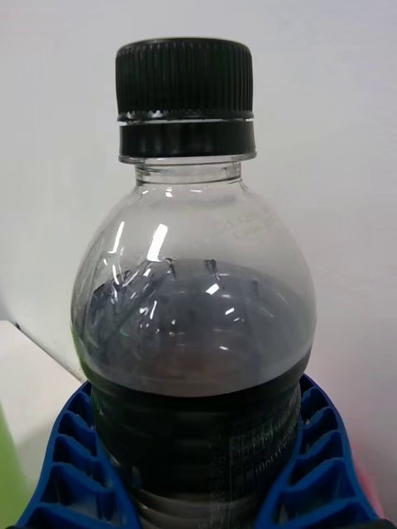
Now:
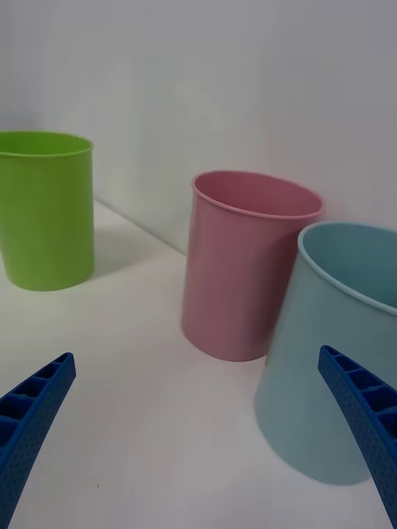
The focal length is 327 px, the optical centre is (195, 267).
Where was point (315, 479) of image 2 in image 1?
out of view
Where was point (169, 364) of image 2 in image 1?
out of view
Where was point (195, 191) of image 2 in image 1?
out of view
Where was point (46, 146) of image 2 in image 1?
out of view
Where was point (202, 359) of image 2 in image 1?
out of view
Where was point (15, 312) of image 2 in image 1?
out of view
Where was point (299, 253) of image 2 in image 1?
out of view
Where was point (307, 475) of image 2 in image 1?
out of view
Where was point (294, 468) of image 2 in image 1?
out of view
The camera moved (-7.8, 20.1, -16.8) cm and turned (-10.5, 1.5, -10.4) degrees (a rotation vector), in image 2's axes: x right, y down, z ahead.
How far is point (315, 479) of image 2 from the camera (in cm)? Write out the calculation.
Match in image 1: out of view, so can't triangulate
Depth ~ 32.6 cm
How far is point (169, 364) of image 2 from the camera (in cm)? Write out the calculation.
Match in image 1: out of view, so can't triangulate
Depth ~ 43.3 cm
